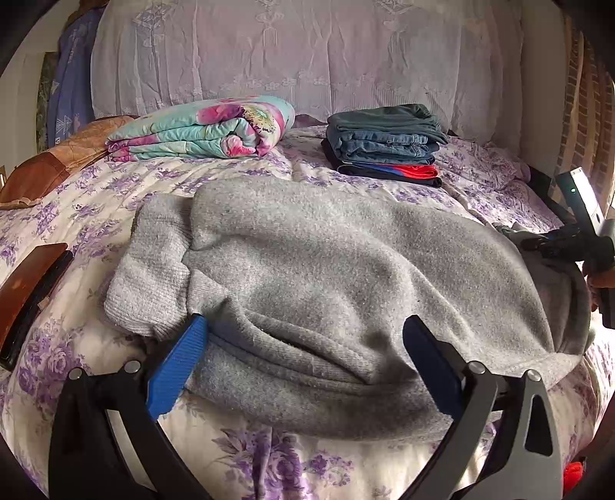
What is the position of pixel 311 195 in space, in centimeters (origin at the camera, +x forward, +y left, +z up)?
(15.3, -0.4, 3.7)

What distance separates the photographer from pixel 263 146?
429 mm

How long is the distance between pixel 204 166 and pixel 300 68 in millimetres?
579

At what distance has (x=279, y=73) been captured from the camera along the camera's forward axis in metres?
0.649

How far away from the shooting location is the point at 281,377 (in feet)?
0.308

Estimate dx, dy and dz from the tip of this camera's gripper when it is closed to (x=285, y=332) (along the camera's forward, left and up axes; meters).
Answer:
(-0.027, 0.009, -0.002)

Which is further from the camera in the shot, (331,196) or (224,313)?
(331,196)

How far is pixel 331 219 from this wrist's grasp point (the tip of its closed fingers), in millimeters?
59

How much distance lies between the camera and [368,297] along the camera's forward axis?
121 mm

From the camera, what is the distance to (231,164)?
391 millimetres

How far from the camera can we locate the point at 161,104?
2.169 feet

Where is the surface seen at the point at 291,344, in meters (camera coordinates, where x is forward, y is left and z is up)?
(0.102, 0.006, -0.042)

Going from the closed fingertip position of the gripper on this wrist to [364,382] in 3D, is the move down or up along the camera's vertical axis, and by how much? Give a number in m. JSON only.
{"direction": "down", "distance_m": 0.025}

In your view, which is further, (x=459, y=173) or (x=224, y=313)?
(x=459, y=173)

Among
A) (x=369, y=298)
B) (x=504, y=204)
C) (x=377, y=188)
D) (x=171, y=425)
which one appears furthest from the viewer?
(x=504, y=204)

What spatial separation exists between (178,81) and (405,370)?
101.0cm

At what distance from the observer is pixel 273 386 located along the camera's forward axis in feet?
0.303

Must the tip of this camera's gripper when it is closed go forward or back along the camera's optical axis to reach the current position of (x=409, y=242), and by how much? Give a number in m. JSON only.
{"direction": "forward", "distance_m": 0.031}

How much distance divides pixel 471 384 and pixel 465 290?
10.3 cm

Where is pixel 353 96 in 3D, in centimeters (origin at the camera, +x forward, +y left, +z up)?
(69.2, -16.8, 54.8)

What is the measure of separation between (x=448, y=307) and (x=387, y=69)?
33.31 inches

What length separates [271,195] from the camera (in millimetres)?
139

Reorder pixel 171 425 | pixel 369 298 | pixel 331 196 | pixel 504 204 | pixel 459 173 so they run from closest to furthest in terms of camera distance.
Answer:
pixel 171 425
pixel 369 298
pixel 331 196
pixel 504 204
pixel 459 173

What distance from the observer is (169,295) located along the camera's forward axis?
3.87 inches

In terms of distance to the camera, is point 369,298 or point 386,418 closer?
point 386,418

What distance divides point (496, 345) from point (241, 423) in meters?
0.167

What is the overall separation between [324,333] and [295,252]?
0.149 feet
